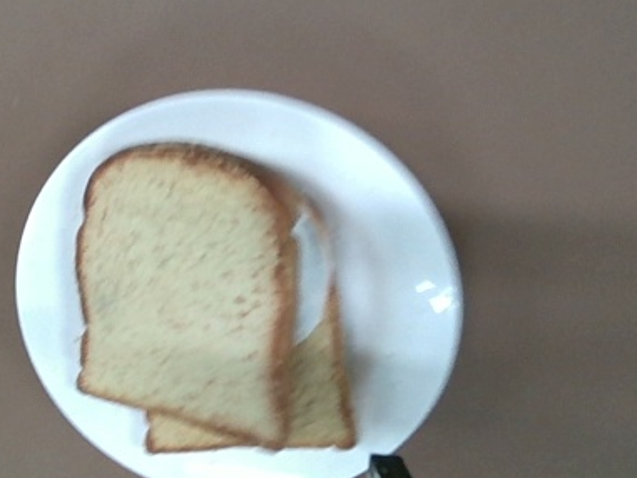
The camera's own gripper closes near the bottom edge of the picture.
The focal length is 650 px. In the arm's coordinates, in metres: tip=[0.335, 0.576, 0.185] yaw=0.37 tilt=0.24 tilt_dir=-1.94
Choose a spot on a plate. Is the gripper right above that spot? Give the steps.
Plate: pixel (398, 278)
Going straight down, the gripper lands at: (253, 265)
Offset right in the picture ≈ 0.070 m
Offset up in the picture ≈ -0.009 m
Picture right, in the arm's axes = (cos(yaw), sin(yaw)) = (cos(0.37), sin(0.37)) = (0.932, 0.362)
Picture up, in the arm's axes = (-sin(yaw), cos(yaw)) = (-0.362, 0.932)
Move = offset right · picture right + offset up · picture up = 0.070 · (0.932, 0.362) + (-0.009) · (-0.362, 0.932) = (0.068, 0.017) m
Goal = tip + move = (0.335, 0.576) + (0.068, 0.017) = (0.403, 0.593) m
Length of the move = √(0.068² + 0.017²) = 0.070 m
Lined up (within 0.02 m)? 0.070 ≥ 0.02, so no
